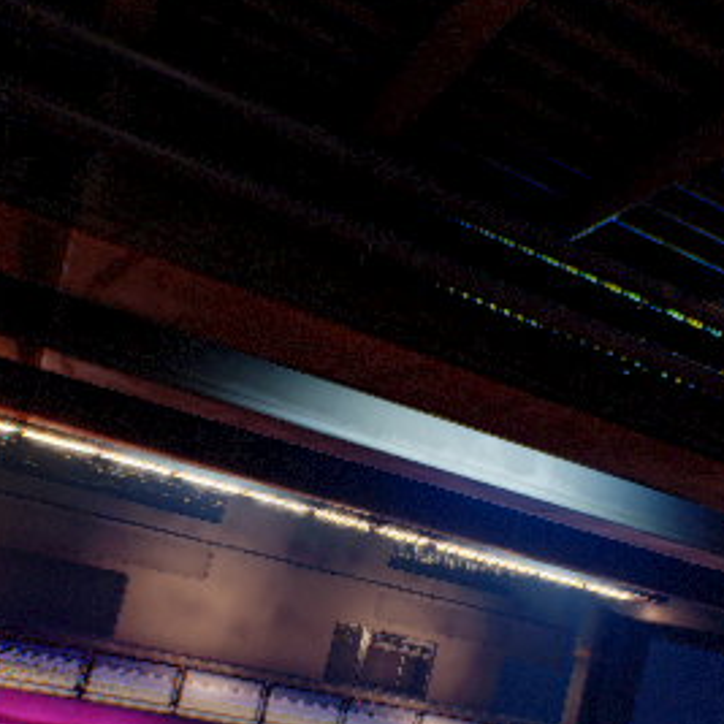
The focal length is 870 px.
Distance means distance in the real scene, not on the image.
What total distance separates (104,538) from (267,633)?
31.7 ft

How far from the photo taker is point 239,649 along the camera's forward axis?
1705 inches

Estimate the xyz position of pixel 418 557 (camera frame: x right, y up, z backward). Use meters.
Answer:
(3.25, -11.46, -48.56)

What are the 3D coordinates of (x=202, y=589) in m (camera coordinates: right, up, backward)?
(-8.19, -11.85, -43.07)

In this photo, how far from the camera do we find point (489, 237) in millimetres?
7352

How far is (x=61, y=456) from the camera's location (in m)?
41.8

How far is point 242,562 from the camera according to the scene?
4404 cm

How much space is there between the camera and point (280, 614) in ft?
145

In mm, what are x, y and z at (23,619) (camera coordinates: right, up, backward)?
(-16363, -12609, -40519)

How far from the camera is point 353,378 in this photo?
8.43m

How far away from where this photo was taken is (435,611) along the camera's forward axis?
47.9 meters

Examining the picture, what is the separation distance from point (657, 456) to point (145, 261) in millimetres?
5129

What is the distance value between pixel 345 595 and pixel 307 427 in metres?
35.6

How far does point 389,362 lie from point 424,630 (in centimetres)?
4277

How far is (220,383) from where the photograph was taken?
38.9 feet

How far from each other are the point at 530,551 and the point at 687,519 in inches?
471

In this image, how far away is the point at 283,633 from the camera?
1743 inches
